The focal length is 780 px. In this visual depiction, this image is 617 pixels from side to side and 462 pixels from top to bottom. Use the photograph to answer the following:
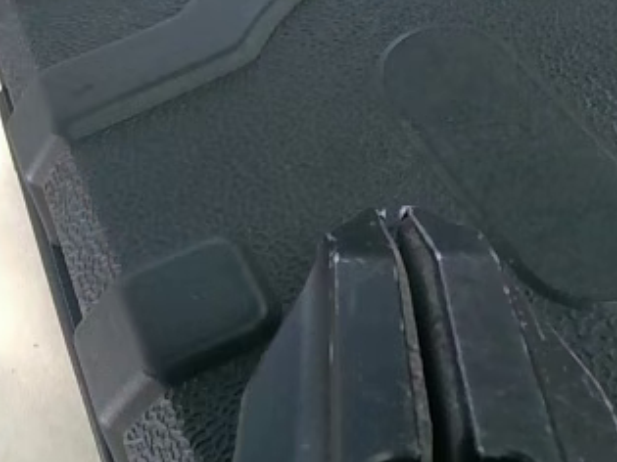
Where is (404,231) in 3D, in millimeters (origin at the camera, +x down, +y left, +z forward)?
(0, -11, 91)

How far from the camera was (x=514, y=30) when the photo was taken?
13.8cm

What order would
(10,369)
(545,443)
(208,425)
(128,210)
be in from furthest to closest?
(10,369)
(128,210)
(208,425)
(545,443)

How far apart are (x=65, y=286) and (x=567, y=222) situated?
8.4 cm

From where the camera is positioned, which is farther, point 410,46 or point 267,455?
point 410,46

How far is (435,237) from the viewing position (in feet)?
0.281

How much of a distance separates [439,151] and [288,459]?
0.074 metres

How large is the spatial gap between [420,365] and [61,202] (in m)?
0.092

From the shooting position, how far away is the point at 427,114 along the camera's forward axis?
128 mm

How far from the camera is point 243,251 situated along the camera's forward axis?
0.383ft

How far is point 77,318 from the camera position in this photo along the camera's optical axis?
0.431 feet

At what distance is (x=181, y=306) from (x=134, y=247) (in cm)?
1.7

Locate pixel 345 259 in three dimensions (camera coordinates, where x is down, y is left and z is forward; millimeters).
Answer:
(3, -4, 77)

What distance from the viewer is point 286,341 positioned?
71 mm

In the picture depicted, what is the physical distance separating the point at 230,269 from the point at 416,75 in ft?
0.158

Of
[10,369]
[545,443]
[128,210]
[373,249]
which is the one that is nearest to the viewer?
[545,443]

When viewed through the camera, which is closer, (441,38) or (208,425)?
(208,425)

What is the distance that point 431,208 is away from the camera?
11.3cm

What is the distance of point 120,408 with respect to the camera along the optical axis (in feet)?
0.367

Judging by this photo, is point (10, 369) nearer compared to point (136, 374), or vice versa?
point (136, 374)

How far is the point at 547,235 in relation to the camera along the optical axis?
10.7cm

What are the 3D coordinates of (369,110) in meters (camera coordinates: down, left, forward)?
(-0.020, -0.010, 0.130)

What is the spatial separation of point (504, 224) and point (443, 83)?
33 mm
